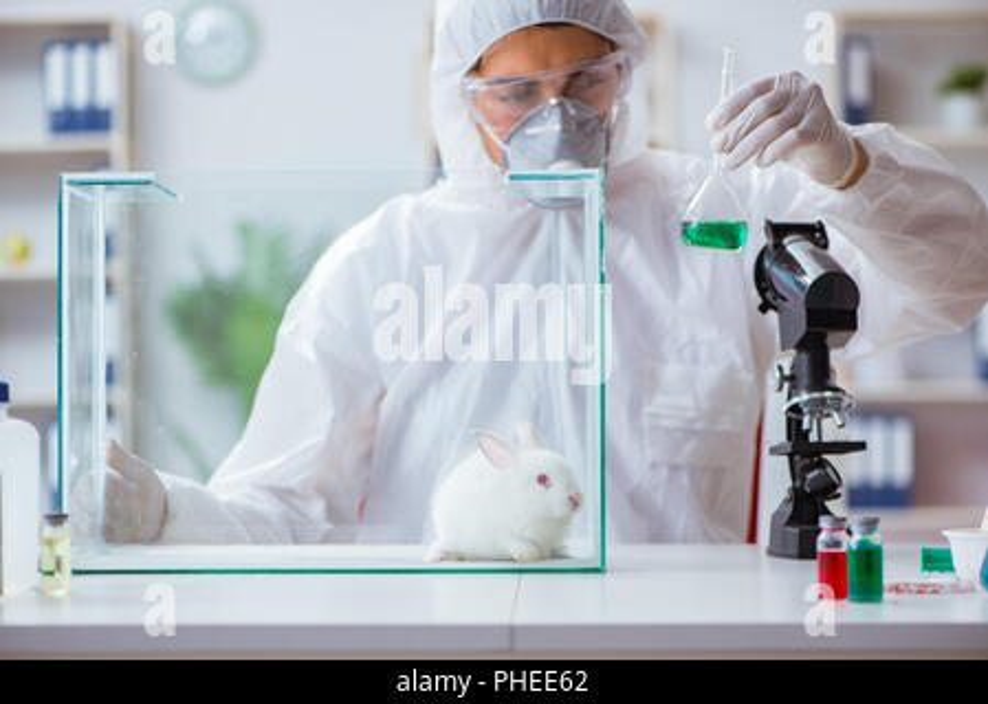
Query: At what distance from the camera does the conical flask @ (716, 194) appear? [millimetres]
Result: Maybe 1637 mm.
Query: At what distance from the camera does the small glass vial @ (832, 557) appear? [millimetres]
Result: Maybe 1397 mm.
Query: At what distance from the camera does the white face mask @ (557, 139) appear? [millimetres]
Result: Maybe 1849 mm.
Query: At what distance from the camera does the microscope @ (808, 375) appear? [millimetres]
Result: Maybe 1556 mm.
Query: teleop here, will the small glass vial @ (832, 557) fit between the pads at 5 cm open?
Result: Yes.
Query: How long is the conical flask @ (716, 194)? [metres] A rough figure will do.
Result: Probably 0.19 m.
